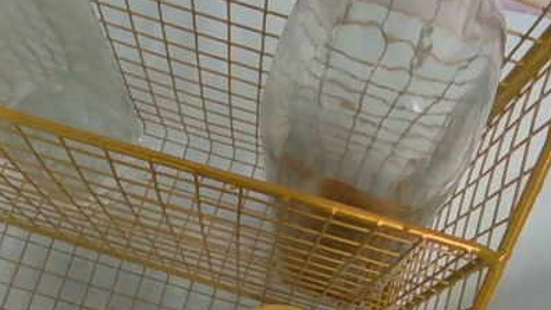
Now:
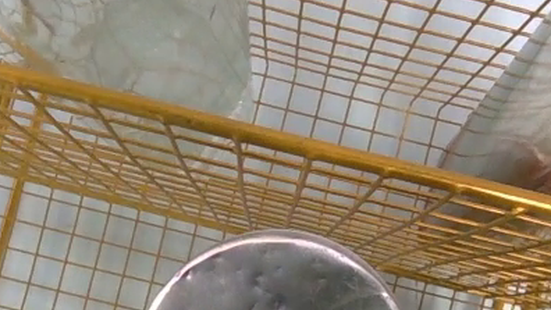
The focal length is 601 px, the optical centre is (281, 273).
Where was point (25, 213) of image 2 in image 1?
out of view
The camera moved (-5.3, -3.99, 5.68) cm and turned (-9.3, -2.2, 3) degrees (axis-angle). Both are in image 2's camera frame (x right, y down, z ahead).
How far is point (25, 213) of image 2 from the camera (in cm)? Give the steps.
Same point in image 1: out of view, so can't triangulate
Estimated depth ≈ 29.4 cm
